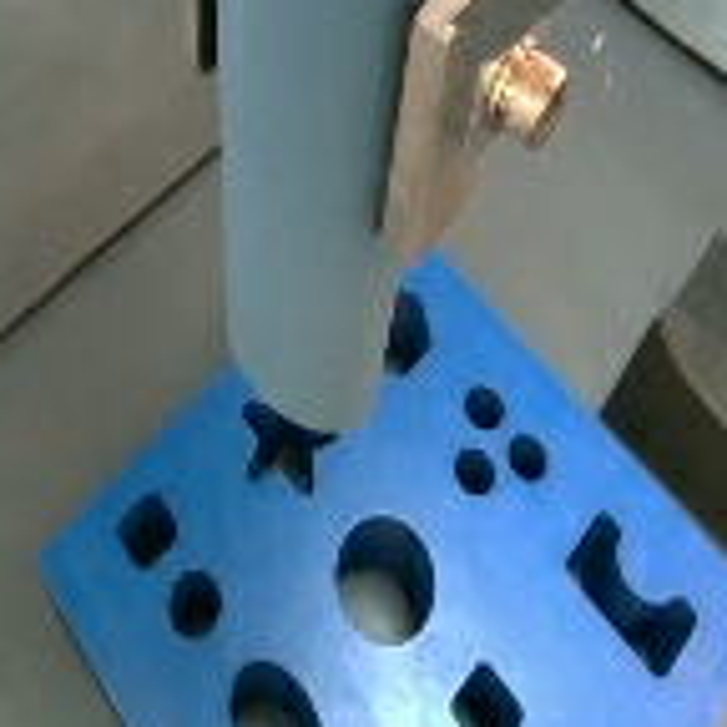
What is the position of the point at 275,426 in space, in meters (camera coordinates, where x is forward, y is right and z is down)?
(0.397, -0.045, 0.023)

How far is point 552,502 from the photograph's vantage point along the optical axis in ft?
1.222

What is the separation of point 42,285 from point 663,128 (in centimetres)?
40.6

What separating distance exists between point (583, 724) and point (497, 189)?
0.836 ft

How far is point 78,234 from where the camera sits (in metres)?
0.437

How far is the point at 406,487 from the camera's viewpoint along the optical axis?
366 millimetres

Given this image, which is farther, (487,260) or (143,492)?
(487,260)

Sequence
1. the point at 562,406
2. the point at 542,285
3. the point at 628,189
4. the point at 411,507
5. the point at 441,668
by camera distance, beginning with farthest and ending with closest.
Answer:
1. the point at 628,189
2. the point at 542,285
3. the point at 562,406
4. the point at 411,507
5. the point at 441,668

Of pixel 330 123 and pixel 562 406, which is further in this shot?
pixel 562 406

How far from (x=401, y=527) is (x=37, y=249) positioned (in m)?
0.231

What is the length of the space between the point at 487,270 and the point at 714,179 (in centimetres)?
16.6

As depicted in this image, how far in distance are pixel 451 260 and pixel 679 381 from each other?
0.139 meters

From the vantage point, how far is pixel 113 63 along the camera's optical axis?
17.18 inches

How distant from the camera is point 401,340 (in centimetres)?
43.8

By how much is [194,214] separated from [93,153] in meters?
0.067

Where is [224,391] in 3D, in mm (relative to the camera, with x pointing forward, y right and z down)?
(373, -66, 10)

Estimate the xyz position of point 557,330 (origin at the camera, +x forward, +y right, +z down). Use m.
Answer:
(0.470, 0.110, -0.015)

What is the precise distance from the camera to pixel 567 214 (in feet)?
1.657

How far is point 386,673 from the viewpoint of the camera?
1.094 feet

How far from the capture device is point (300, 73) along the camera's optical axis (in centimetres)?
13.0

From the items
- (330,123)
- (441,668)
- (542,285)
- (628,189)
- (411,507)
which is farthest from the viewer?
(628,189)

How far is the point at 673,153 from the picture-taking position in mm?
535

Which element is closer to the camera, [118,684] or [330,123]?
[330,123]
